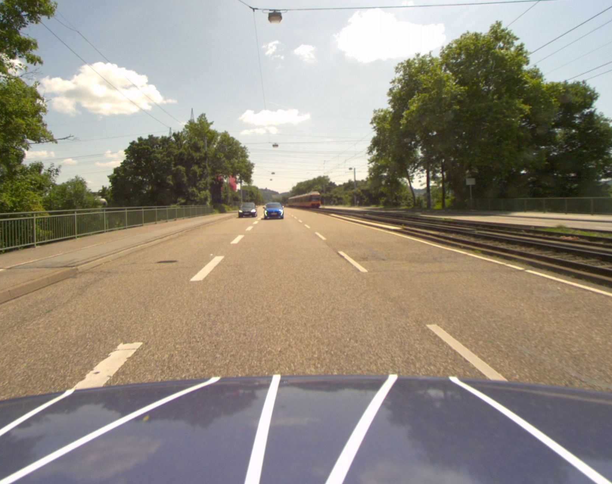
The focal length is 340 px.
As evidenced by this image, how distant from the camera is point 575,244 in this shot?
1316 centimetres

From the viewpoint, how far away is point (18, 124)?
13.2 meters

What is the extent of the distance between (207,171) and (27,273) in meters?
40.4

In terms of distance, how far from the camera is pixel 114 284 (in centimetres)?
719

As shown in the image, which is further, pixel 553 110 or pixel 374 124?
pixel 374 124

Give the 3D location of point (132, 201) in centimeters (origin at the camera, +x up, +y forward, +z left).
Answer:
(512, 4200, 2246)

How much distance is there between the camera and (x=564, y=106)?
40.1 m

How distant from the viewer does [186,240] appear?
1522 cm

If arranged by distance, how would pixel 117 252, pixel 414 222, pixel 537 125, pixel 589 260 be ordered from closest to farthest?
pixel 589 260 → pixel 117 252 → pixel 414 222 → pixel 537 125

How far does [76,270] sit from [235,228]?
13282 millimetres

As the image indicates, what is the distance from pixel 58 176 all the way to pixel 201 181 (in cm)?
2453

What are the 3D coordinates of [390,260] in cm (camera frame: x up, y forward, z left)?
(-46, 966, -221)

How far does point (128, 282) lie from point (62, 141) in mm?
11060

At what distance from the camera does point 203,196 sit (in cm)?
4199

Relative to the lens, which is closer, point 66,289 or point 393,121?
point 66,289

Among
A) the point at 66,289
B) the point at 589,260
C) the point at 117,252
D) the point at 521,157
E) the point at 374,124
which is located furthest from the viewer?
the point at 374,124

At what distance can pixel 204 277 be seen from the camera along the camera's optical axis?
760cm

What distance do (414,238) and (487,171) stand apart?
3288 centimetres

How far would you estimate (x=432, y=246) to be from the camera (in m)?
12.0

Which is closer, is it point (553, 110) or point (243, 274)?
point (243, 274)

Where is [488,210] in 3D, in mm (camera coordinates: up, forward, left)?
(3443, 37884, -18851)

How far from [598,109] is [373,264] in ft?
162

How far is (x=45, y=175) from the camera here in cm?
1836
